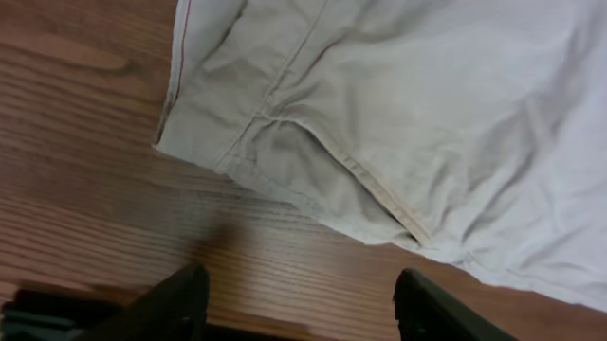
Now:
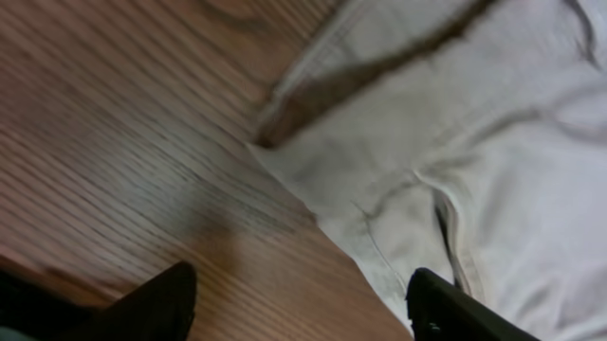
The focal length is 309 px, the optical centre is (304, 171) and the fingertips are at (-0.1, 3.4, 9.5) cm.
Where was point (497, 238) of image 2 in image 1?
[367, 139]
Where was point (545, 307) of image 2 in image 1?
[451, 178]
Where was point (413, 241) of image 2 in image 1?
[293, 165]
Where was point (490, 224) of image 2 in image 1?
[355, 131]
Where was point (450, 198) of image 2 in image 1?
[299, 124]
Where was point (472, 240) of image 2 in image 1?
[349, 147]
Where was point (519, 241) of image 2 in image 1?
[392, 135]
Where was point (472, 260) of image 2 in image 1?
[357, 163]
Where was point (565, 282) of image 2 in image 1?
[463, 153]
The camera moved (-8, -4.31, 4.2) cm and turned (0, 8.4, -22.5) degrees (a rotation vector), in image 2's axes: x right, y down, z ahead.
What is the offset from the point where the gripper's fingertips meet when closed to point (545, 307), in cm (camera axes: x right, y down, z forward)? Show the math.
Same point in image 1: (451, 178)
Lens distortion: small
With the camera's turn undone = (451, 178) rotated by (0, -8.4, 22.5) degrees = (387, 222)
Shift in x = 387 - 545 = -158 px
Pixels from centre = 387 - 304 = 83 px
Depth = (focal length × move right - pixels from centre × move ahead) / shift = (309 × (-8) - 83 × 4.2) / (-158) = (-2472 - 348.6) / (-158) = -2820.6 / (-158) = 17.9 cm
Right of the camera ≈ 14.2 cm
Down from the camera ≈ 8.0 cm
Offset = (right, down, depth) - fingertips = (14.2, 8.0, 17.9) - (-0.1, 3.4, 9.5) = (14.3, 4.6, 8.4) cm
If I closed now, would that point be between the fingertips? no
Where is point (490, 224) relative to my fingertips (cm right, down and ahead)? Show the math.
Same point in image 1: (355, 131)
Lens distortion: small
With the camera's turn undone = (355, 131) rotated by (0, -8.4, 22.5) degrees = (322, 145)
Shift in x = 322 - 490 = -168 px
Pixels from centre = 322 - 304 = 18 px
Depth = (focal length × move right - pixels from centre × move ahead) / shift = (309 × (-8) - 18 × 4.2) / (-168) = (-2472 - 75.6) / (-168) = -2547.6 / (-168) = 15.2 cm
Right of the camera ≈ 9.3 cm
Down from the camera ≈ 2.7 cm
Offset = (right, down, depth) - fingertips = (9.3, 2.7, 15.2) - (-0.1, 3.4, 9.5) = (9.4, -0.7, 5.7) cm
If I closed now, would that point be between the fingertips? no
